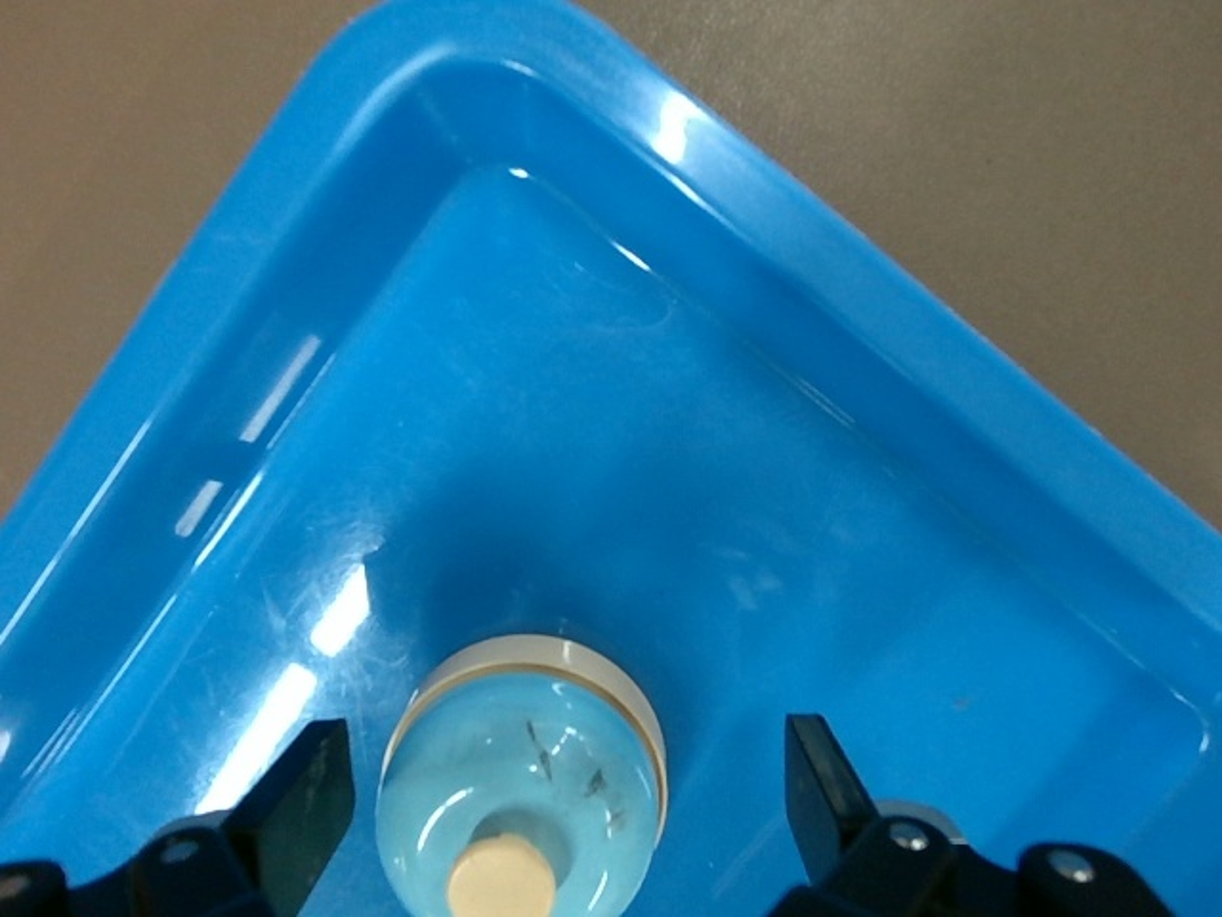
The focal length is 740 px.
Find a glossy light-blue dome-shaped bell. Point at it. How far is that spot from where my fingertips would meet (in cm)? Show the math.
Where the fingertips would meet: pixel (566, 730), depth ≈ 16.4 cm
Glossy light-blue dome-shaped bell: pixel (524, 774), depth ≈ 14.2 cm
Forward = object depth − fingertip depth = 14.2 − 16.4 = -2.2 cm
Right of the fingertips ≈ -0.7 cm
Down from the fingertips ≈ 0.1 cm
Straight-line distance = √(forward² + right² + down²) = √((-2.2)² + (-0.7)² + 0.1²) = 2.3 cm
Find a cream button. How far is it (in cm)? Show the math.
Location: (503, 877)
Edges: (451, 875), (552, 875)
Apparent size = 552 − 451 = 101 px
Real size ≈ 1.8 cm
Distance from the camera = focal length × real size ÷ apparent size = 740 × 1.8 ÷ 101 = 13.2 cm
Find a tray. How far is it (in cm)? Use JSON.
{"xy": [506, 354], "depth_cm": 16.5}
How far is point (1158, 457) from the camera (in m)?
0.169
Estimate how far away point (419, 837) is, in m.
0.143
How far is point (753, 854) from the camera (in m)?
0.182
